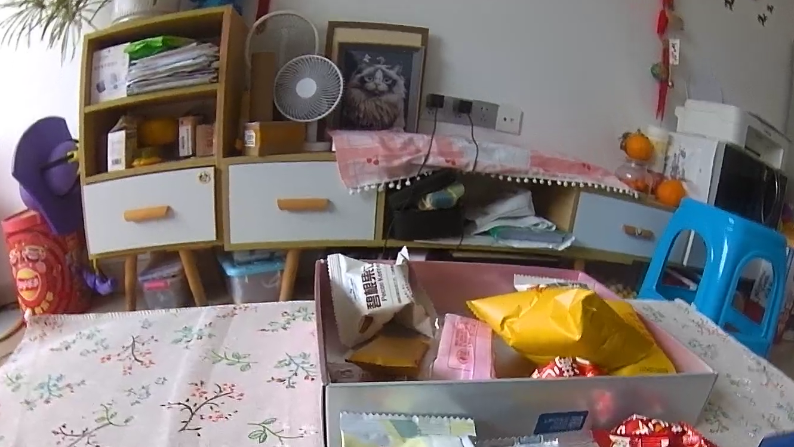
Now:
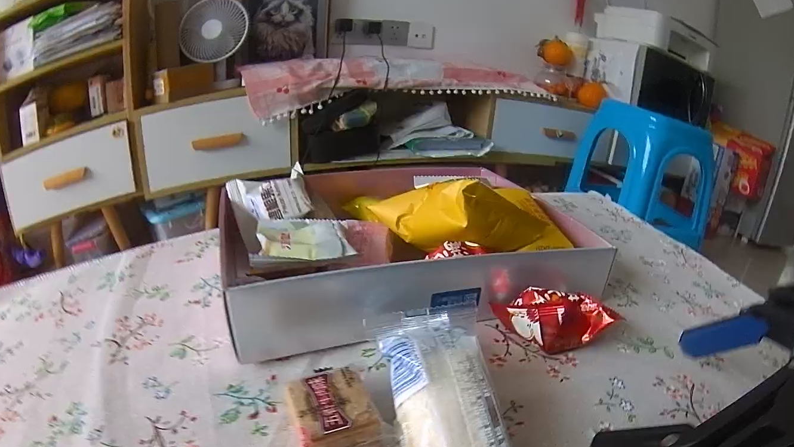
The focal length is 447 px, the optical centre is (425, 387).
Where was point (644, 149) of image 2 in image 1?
[721, 252]
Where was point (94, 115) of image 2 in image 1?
[182, 155]
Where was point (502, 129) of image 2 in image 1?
[583, 223]
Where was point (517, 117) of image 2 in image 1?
[599, 212]
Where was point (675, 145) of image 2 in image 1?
[751, 249]
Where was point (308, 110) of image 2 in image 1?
[396, 185]
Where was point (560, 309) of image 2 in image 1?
[664, 441]
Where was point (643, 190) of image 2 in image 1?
[718, 295]
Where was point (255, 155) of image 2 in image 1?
[340, 223]
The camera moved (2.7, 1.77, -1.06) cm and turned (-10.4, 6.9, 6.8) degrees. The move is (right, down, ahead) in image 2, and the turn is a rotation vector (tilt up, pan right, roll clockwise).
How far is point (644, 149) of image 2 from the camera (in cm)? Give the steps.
In image 1: (721, 252)
Lens distortion: too large to triangulate
Depth by eye ≈ 90.3 cm
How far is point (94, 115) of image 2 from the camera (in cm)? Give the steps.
In image 1: (182, 155)
Lens distortion: too large to triangulate
Depth by eye ≈ 73.4 cm
